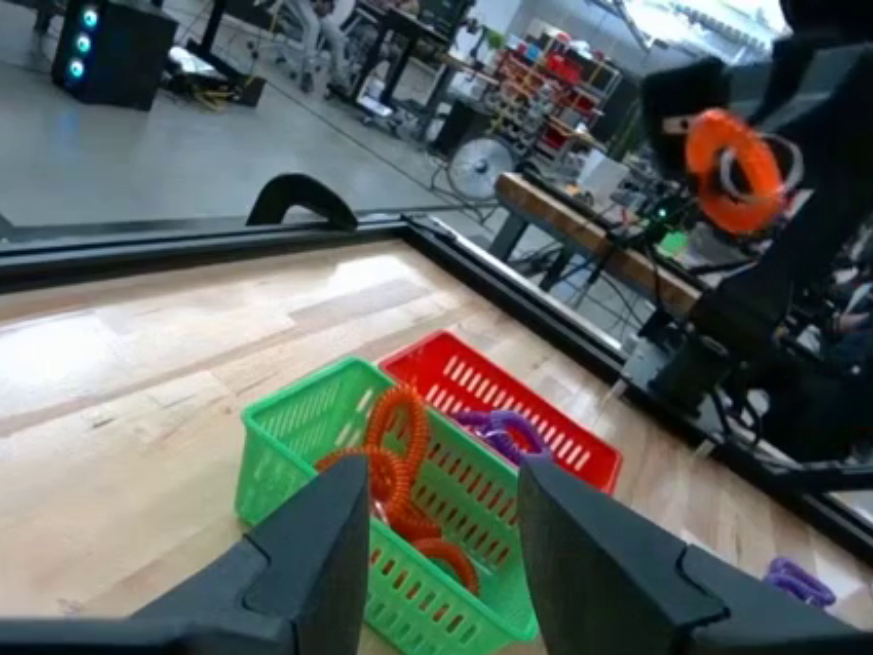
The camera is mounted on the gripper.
Q1. In the approach direction, what's the distance between the fingertips and the purple spring keychain near (496, 424)?
(A) 42 centimeters
(B) 28 centimeters
A1. B

Q2. Give the lateral move that would center the gripper on the red basket near (463, 382).
(A) left: 3 centimeters
(B) right: 3 centimeters
A2. B

Q3. I want to point straight at the green basket near (448, 627). In my camera view, up or down?
(A) up
(B) down
A3. B

Q4. How far should you strafe to line up with the orange spring keychain near (717, 132)?
(A) left: 12 centimeters
(B) right: 12 centimeters
A4. B

Q5. how much further forward from fingertips to the orange spring keychain near (717, 132)
(A) 19 centimeters
(B) 35 centimeters
(C) 63 centimeters
A5. A

